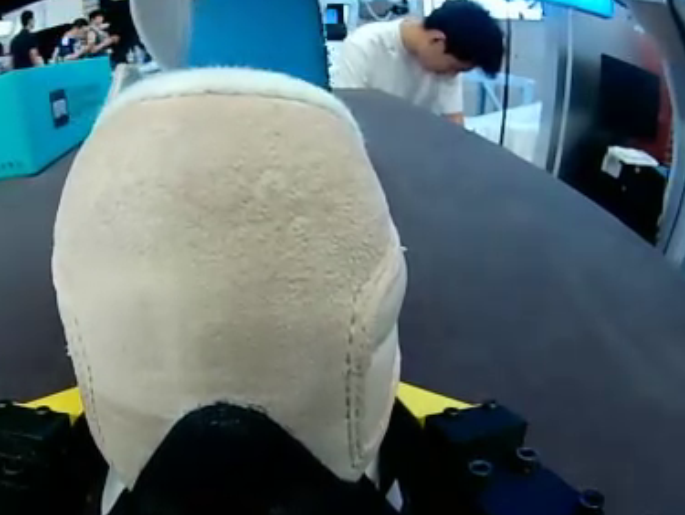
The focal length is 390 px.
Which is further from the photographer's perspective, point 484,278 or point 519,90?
point 519,90

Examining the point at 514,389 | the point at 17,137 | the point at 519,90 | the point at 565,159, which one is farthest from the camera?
the point at 519,90

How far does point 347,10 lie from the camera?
8.459 feet

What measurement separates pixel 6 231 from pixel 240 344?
0.327 m

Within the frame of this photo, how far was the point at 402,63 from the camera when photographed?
1.098m

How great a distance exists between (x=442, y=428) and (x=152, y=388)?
59 millimetres

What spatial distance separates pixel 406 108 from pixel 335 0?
2393 millimetres

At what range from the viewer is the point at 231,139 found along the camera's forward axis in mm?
54

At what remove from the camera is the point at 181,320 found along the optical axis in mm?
55

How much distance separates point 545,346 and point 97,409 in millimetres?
197

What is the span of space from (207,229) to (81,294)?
0.026 metres

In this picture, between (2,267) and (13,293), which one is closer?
(13,293)

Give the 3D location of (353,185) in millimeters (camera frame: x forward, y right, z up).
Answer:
(64, 2, 12)

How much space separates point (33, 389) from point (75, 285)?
0.123m

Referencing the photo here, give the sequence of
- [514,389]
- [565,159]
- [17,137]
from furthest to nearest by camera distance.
[565,159], [17,137], [514,389]

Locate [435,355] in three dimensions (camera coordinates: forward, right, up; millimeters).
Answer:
(174, 45, -45)

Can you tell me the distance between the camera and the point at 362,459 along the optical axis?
7.2 cm

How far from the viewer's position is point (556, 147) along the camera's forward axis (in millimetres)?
1602

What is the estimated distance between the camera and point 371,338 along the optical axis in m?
0.067

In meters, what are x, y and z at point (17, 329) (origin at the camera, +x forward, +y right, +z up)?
(0.150, -0.170, -0.043)

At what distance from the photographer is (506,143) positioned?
180.2cm

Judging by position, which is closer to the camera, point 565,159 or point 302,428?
point 302,428

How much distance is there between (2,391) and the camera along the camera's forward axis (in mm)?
116
